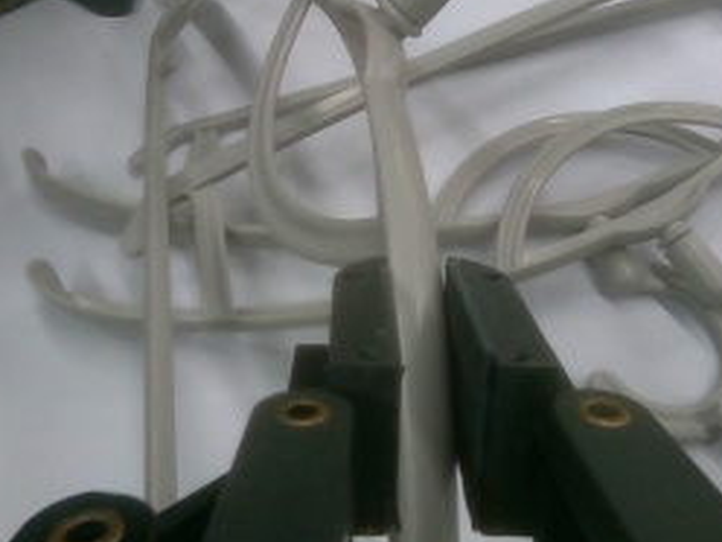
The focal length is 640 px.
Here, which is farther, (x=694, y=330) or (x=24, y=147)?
(x=24, y=147)

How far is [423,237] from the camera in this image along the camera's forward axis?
0.395 feet

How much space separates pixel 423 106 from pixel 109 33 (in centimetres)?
16.6

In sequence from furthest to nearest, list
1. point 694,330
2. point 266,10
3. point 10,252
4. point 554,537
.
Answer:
point 266,10, point 10,252, point 694,330, point 554,537

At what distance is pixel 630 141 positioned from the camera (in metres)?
0.265

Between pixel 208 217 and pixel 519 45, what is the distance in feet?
0.540

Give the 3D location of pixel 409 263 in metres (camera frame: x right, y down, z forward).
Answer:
(0.009, -0.001, 0.115)

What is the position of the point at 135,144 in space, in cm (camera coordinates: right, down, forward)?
(-10.1, -5.7, 28.1)

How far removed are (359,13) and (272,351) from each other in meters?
0.119

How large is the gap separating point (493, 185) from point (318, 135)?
0.079 meters

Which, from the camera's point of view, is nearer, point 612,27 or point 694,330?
point 694,330

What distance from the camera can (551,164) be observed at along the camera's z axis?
0.818 ft

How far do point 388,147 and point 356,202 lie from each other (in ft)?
0.378

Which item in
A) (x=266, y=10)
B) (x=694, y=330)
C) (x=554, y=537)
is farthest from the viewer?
(x=266, y=10)

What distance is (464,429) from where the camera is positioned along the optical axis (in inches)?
3.37

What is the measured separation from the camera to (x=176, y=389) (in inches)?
8.88

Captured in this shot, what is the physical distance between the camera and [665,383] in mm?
215

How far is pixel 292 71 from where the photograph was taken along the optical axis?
0.297 meters

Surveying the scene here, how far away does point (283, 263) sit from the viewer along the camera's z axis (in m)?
0.247

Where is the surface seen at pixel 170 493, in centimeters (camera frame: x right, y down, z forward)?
(-6.3, 7.3, 20.7)

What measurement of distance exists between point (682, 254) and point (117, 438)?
8.18 inches

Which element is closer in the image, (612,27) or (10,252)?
(10,252)

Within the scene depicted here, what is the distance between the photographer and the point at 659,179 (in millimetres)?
249
